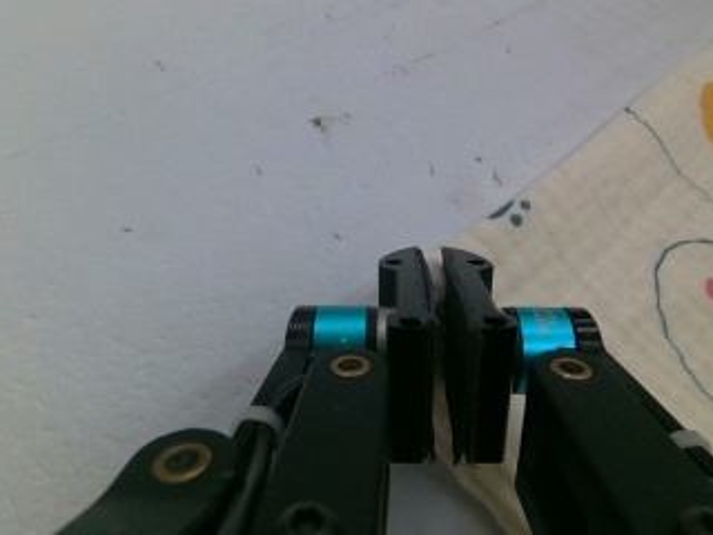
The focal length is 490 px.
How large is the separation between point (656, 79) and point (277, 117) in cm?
15.3

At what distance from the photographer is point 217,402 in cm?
11.2

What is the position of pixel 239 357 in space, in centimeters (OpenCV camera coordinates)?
(-2.8, 2.2, 11.8)

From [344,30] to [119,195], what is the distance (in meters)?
0.106

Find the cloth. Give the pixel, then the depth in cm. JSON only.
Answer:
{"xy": [694, 224], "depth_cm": 14.9}

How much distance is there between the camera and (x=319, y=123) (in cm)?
16.0

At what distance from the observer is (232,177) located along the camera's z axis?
14.6cm

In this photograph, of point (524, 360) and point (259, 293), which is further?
point (259, 293)

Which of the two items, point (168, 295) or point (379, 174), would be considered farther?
point (379, 174)

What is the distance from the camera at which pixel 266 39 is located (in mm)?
180

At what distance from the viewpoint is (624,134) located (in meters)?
0.169

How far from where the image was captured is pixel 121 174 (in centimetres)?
14.3

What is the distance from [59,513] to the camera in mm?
99

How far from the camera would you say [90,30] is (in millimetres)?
175

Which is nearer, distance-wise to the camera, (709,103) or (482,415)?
(482,415)

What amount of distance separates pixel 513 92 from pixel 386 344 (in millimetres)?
134

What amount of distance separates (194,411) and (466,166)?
0.107 metres

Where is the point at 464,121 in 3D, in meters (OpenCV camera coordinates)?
(0.038, -0.051, 0.166)
